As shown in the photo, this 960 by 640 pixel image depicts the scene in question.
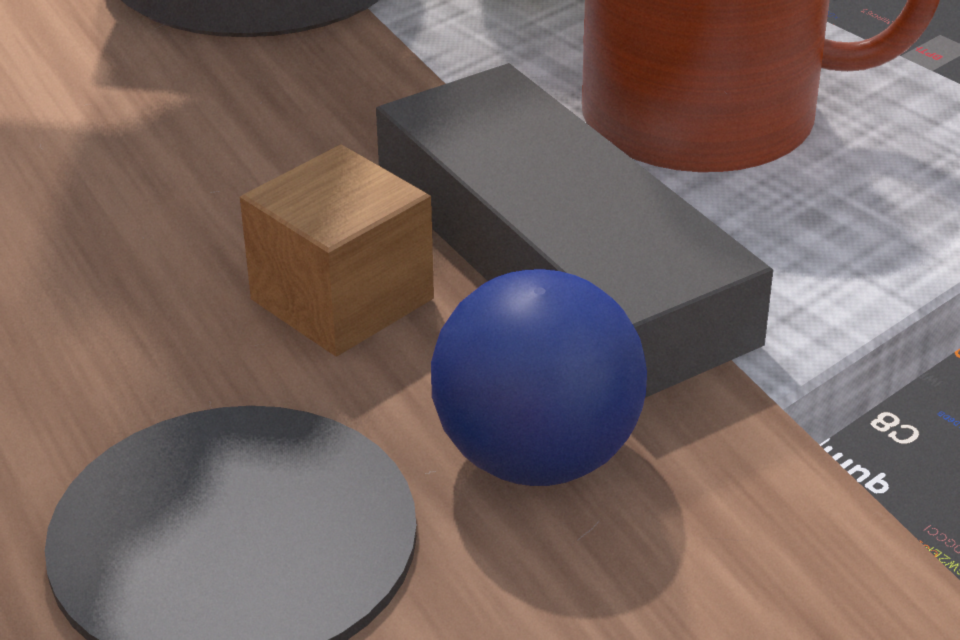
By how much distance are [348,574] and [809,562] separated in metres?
0.117

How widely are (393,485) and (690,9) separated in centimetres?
18.8

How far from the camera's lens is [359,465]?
0.486 m

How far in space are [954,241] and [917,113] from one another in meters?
0.076

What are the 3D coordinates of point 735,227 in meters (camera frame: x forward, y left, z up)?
(0.579, -0.082, 0.030)

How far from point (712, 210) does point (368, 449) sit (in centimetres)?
15.9

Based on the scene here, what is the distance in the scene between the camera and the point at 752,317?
1.703ft

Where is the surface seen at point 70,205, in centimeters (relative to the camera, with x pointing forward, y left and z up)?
(59.1, 13.3, 3.7)

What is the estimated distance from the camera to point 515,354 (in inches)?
17.70

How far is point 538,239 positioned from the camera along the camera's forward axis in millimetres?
524

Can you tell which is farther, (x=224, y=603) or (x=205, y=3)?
(x=205, y=3)

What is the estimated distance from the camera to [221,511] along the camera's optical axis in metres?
0.473

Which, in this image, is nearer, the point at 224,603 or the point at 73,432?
the point at 224,603

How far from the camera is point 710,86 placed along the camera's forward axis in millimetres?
584

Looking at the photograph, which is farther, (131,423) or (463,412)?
(131,423)

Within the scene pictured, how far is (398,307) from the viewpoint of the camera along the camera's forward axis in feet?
1.765

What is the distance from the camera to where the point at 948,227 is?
578mm
